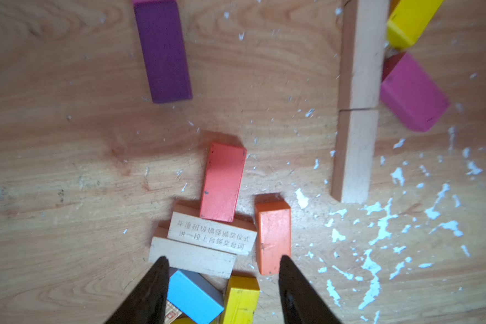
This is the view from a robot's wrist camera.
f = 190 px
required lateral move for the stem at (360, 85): right
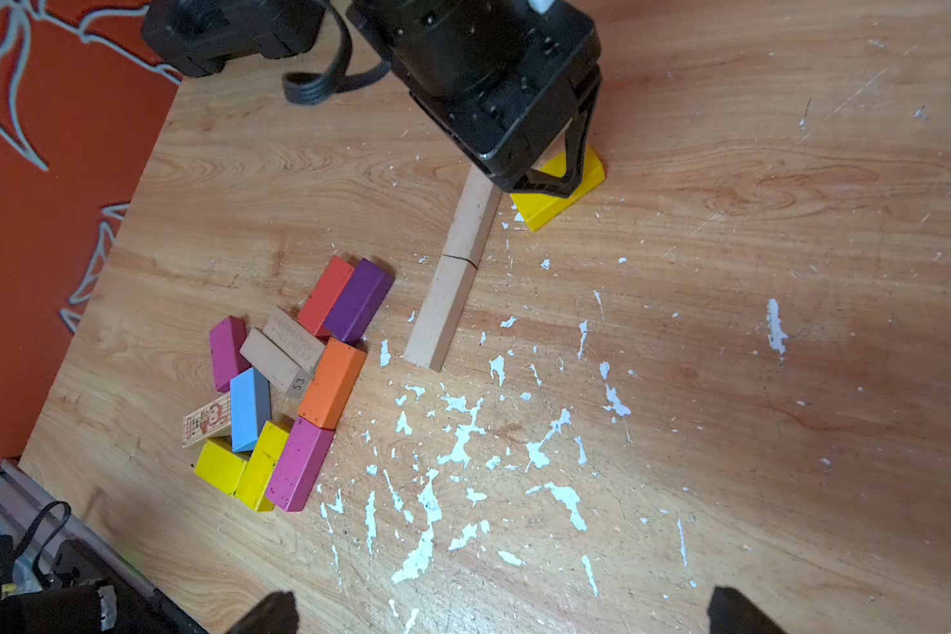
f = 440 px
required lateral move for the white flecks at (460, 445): left
